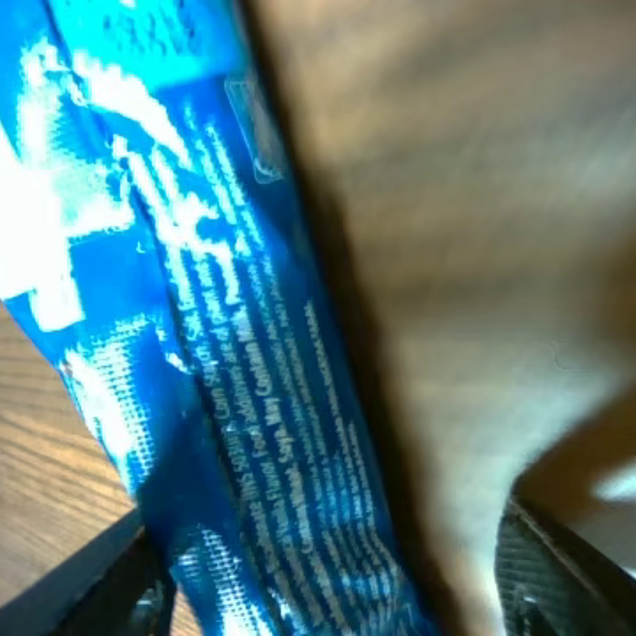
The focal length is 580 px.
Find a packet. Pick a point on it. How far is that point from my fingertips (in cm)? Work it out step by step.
Where the fingertips would meet: at (336, 526), depth ≈ 9.5 cm
Packet: at (89, 103), depth ≈ 7.0 cm
Ahead = object depth - fingertip depth = 7.0 - 9.5 = -2.5 cm
Right of the fingertips ≈ -3.0 cm
Down from the fingertips ≈ -6.1 cm
Distance = √(ahead² + right² + down²) = √((-2.5)² + (-3.0)² + (-6.1)²) = 7.2 cm
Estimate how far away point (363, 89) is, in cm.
8.7
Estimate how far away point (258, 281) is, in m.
0.08
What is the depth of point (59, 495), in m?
0.19
